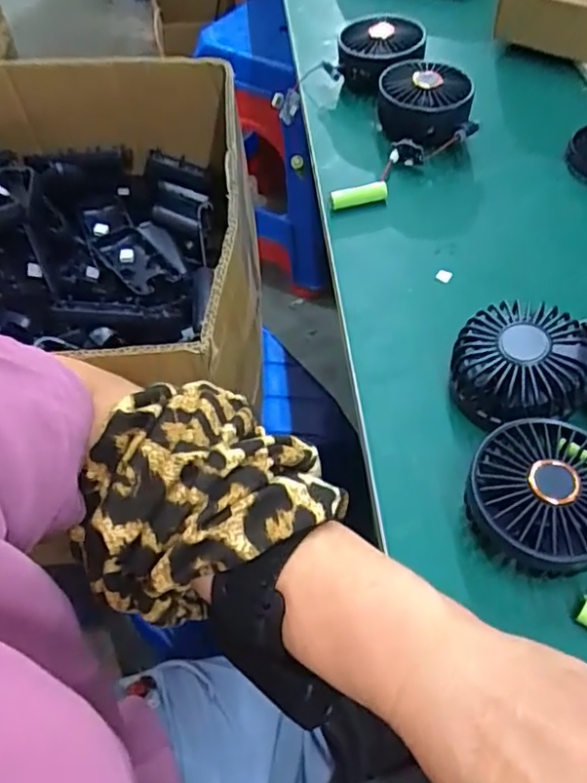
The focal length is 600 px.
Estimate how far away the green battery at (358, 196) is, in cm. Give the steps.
Opposite edges: (330, 202), (387, 190)
True span ≈ 5.1 cm
Span in the image = sqrt((387 - 330)^2 + (202 - 190)^2) = 58 px
Distance from the camera = focal length * true span / span in the image = 600 * 5.1 / 58 = 52.8 cm
